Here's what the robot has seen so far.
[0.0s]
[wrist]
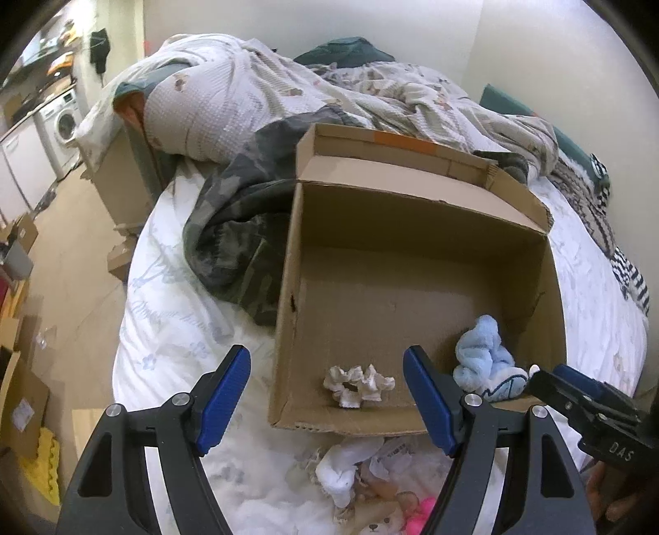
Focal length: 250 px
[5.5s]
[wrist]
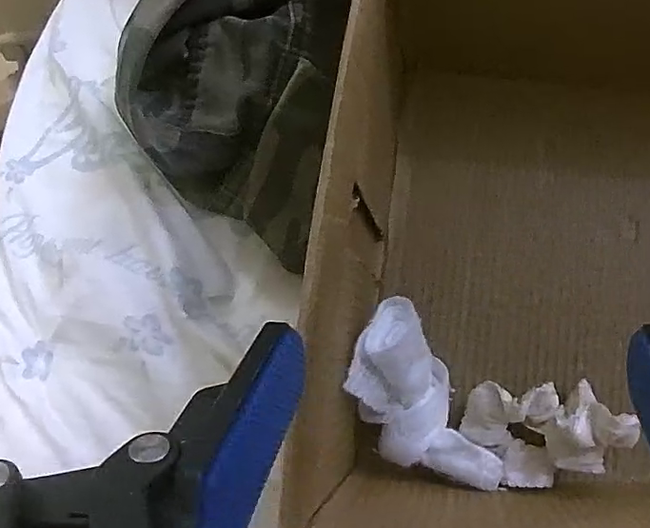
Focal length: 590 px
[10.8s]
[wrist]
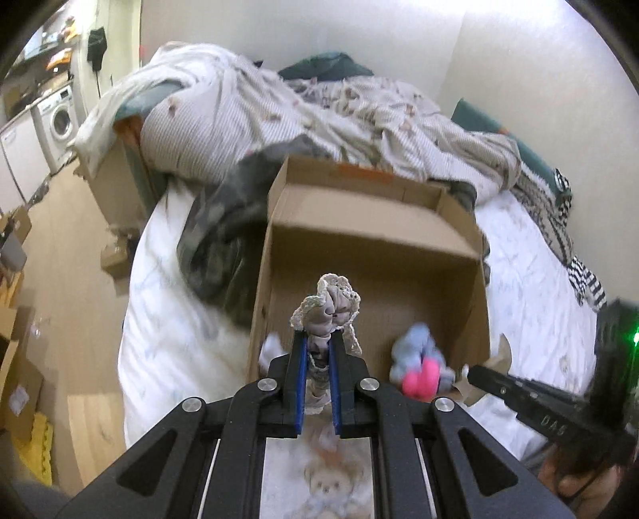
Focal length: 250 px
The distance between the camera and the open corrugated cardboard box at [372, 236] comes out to 27 cm.
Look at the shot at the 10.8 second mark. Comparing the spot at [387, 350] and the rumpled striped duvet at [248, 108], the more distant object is the rumpled striped duvet at [248, 108].
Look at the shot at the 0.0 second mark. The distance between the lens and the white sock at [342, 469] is 15 cm.
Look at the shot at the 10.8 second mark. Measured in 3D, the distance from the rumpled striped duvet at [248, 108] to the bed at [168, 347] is 53 cm.
